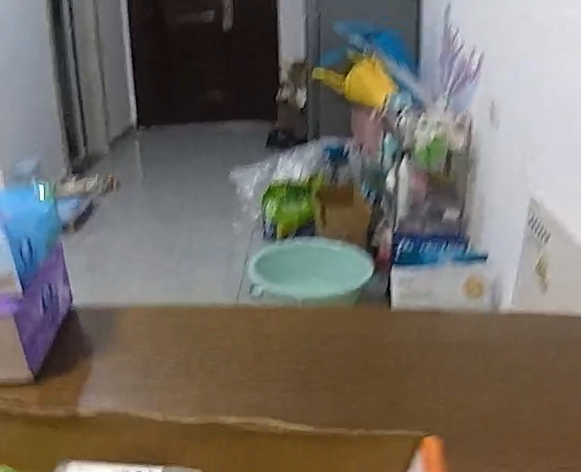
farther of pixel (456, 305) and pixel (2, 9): Pixel (2, 9).
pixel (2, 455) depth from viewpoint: 0.32 meters.
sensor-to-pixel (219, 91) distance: 4.61 meters.
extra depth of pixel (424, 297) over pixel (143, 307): 1.09 meters.
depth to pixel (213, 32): 4.43 meters.
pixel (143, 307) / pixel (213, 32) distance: 4.27 meters.
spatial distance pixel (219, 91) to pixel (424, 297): 3.40 meters.
